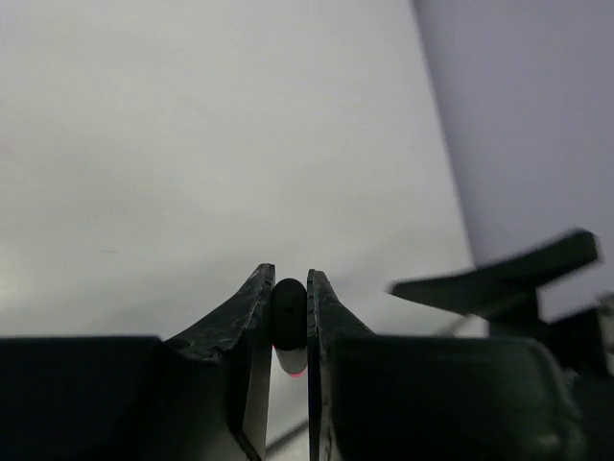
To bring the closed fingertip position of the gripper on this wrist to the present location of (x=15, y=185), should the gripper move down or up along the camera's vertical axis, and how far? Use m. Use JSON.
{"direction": "up", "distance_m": 0.055}

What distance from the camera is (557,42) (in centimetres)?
64.1

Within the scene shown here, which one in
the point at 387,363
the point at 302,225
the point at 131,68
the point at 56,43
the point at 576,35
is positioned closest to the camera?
the point at 387,363

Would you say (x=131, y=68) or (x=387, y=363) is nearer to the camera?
(x=387, y=363)

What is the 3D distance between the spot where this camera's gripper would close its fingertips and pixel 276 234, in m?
0.321

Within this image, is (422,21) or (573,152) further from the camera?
(422,21)

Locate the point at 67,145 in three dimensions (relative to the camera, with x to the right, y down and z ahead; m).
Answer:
(-0.212, -0.078, 0.330)

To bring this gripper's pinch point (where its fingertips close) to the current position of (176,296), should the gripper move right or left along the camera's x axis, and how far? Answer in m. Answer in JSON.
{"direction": "left", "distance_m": 0.124}

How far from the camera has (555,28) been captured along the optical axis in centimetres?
64.0

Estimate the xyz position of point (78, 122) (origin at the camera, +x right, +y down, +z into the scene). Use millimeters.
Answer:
(-208, -101, 339)

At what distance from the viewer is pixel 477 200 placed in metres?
0.784

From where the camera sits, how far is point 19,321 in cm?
28.9

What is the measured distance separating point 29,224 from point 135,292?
0.335ft

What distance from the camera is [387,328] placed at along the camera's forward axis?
58.4 centimetres

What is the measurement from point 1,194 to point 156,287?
0.144 meters

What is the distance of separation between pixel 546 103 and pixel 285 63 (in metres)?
0.480

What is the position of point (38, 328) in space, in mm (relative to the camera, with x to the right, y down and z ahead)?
(-213, 75, 296)

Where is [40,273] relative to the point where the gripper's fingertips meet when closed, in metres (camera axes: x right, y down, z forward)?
(-0.210, 0.015, 0.153)

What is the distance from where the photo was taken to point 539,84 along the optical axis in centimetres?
67.0

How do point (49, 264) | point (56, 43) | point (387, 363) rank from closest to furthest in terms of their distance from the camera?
point (387, 363) < point (49, 264) < point (56, 43)

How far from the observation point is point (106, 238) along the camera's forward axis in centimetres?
34.0

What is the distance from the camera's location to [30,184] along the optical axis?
0.308 m

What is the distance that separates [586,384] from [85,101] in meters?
0.428

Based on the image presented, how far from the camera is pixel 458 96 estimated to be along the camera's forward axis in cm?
77.5

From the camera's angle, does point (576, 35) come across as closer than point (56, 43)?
No

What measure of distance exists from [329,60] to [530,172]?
1.413 feet

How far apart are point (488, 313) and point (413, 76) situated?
2.107 feet
